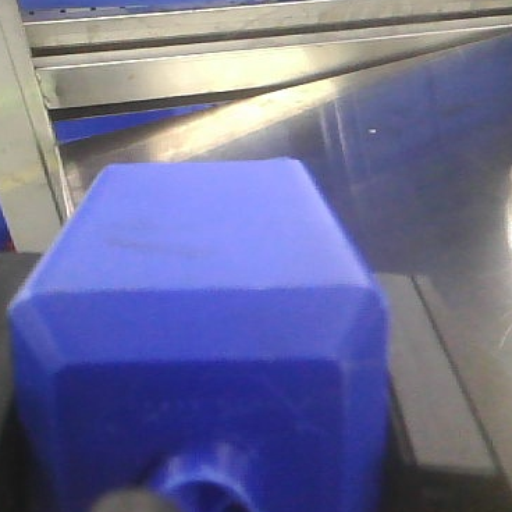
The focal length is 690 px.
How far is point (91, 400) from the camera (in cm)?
7.2
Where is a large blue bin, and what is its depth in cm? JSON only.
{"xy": [198, 324], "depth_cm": 7.2}
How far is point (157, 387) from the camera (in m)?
0.072
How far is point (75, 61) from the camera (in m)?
0.592
